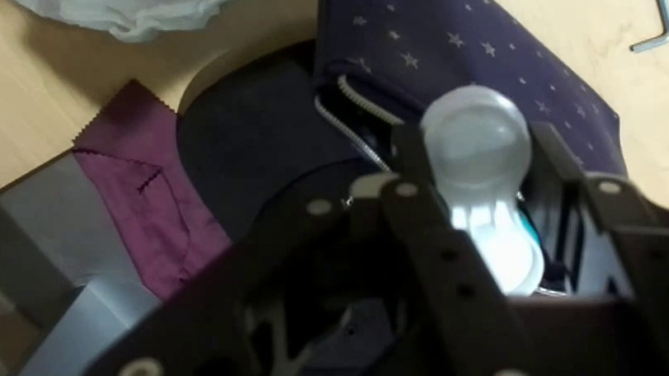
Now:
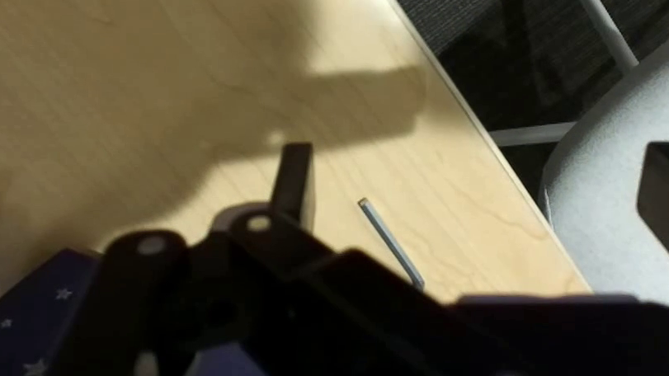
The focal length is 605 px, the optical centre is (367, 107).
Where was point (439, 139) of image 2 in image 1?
out of view
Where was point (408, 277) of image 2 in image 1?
[660, 22]
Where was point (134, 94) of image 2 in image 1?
out of view
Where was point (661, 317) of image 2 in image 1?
on the gripper
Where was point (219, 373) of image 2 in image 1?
[499, 37]
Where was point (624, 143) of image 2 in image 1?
out of view
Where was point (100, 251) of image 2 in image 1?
out of view
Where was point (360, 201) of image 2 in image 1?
out of view
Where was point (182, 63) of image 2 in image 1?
out of view
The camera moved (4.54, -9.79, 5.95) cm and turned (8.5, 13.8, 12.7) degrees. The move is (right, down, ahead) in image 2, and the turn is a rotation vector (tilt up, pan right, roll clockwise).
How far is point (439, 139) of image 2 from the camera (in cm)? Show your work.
Match in image 1: out of view, so can't triangulate
Depth ≈ 26.3 cm
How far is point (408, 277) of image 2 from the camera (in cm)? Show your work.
Match in image 1: (660, 22)
Lens distortion: small
Without the rotation = (660, 22) rotated by (-8.5, -13.8, -12.7) degrees = (481, 74)
Shift in y = 74 − 277 = -203 px
Pixels from centre = 74 − 107 = -33 px
Depth = (focal length × move down − pixels from centre × move ahead) / shift = (605 × (-9.79) − (-33) × 5.95) / (-203) = (-5922.95 − (-196.35)) / (-203) = -5726.6 / (-203) = 28.2 cm
